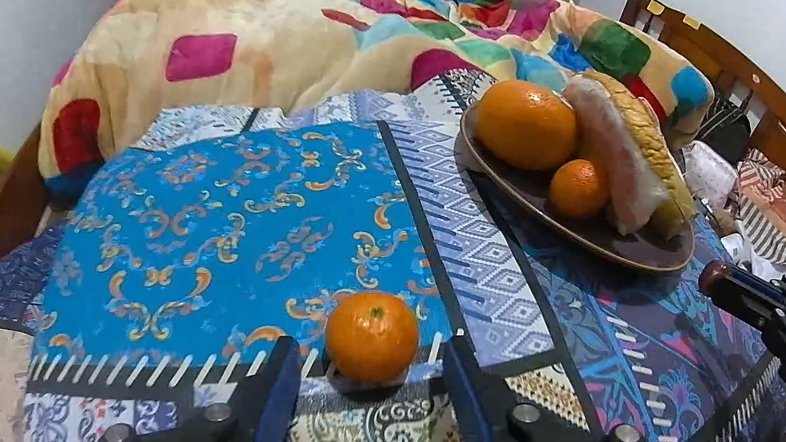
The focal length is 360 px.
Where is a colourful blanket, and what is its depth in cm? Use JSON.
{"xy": [315, 33], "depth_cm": 39.7}
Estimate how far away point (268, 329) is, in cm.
13.4
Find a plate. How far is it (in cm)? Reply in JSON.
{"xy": [632, 247], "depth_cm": 17.8}
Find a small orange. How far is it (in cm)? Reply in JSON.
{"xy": [373, 336], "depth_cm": 11.2}
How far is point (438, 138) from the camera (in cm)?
23.4
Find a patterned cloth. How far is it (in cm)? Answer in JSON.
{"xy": [199, 241], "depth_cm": 15.8}
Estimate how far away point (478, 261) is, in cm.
16.9
